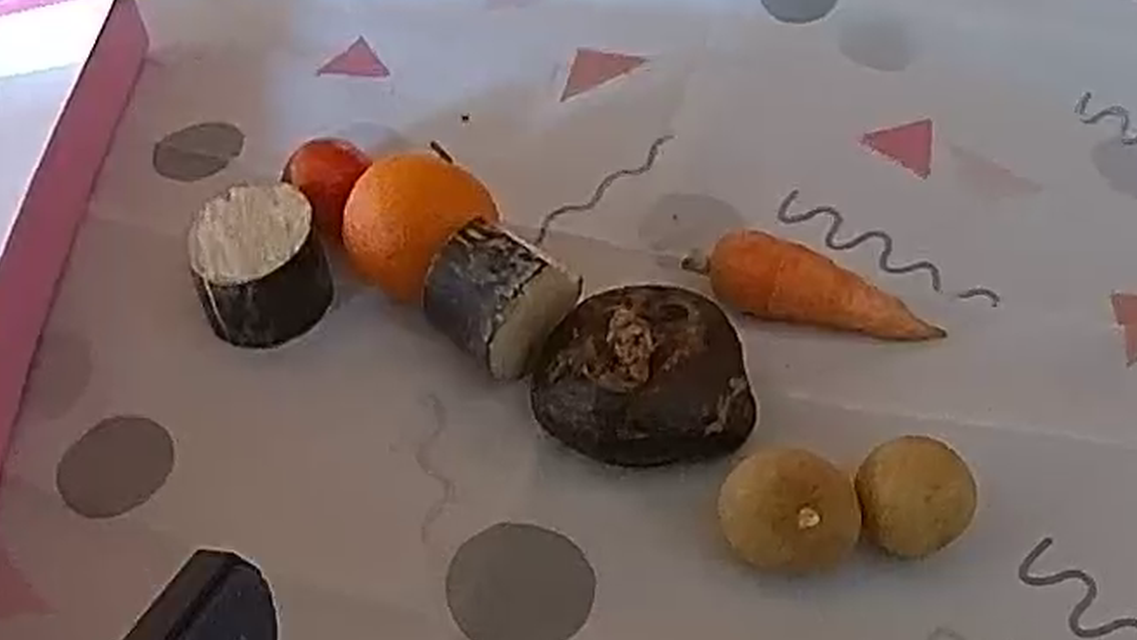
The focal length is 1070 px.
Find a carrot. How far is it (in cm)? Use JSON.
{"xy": [822, 285], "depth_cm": 26.6}
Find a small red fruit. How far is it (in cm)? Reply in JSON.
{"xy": [328, 172], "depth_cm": 27.0}
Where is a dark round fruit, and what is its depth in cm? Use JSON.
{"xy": [643, 377], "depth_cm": 22.6}
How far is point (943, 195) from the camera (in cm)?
31.3
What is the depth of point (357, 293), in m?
0.269
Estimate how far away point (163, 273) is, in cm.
26.8
